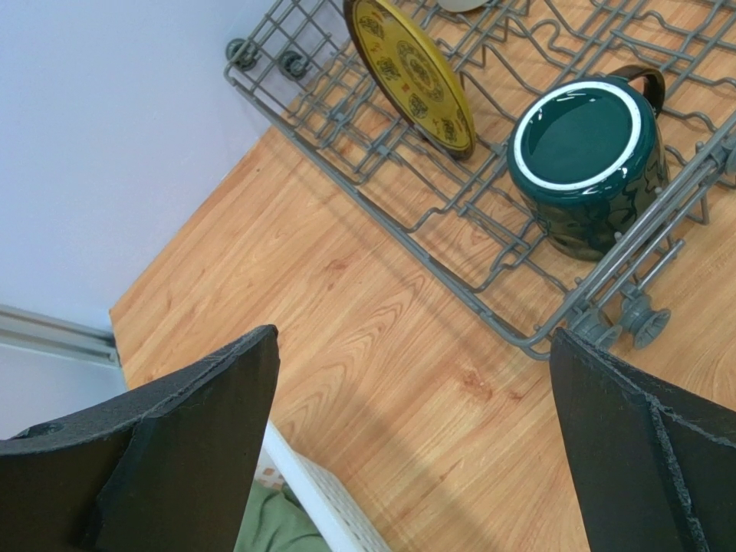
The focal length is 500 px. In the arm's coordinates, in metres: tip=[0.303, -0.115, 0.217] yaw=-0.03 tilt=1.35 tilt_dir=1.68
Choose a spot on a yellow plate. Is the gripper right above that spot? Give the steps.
Yellow plate: at (408, 70)
Going straight down, the gripper lands at: (587, 433)
Error right in the picture ~ -0.079 m
Error up in the picture ~ 0.267 m
Picture right, in the arm's axes = (cos(yaw), sin(yaw)) = (cos(-0.03), sin(-0.03)) = (1.000, -0.030)
Picture up, in the arm's axes = (-sin(yaw), cos(yaw)) = (0.030, 1.000)
Move = error right * picture right + error up * picture up = -0.079 * (1.000, -0.030) + 0.267 * (0.030, 1.000) = (-0.071, 0.269) m
Goal = tip + move = (0.303, -0.115) + (-0.071, 0.269) = (0.232, 0.154) m
Length of the move = sqrt((-0.071)**2 + 0.269**2) = 0.278 m
Lined up (within 0.02 m)? 0.278 >= 0.02, so no
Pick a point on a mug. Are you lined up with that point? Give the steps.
Mug: at (586, 162)
Going straight down, the gripper lands at: (587, 433)
Error right in the picture ~ 0.040 m
Error up in the picture ~ 0.127 m
Picture right, in the arm's axes = (cos(yaw), sin(yaw)) = (cos(-0.03), sin(-0.03)) = (1.000, -0.030)
Picture up, in the arm's axes = (-sin(yaw), cos(yaw)) = (0.030, 1.000)
Move = error right * picture right + error up * picture up = 0.040 * (1.000, -0.030) + 0.127 * (0.030, 1.000) = (0.044, 0.126) m
Goal = tip + move = (0.303, -0.115) + (0.044, 0.126) = (0.347, 0.011) m
Length of the move = sqrt(0.044**2 + 0.126**2) = 0.133 m
Lined up (within 0.02 m)? 0.133 >= 0.02, so no
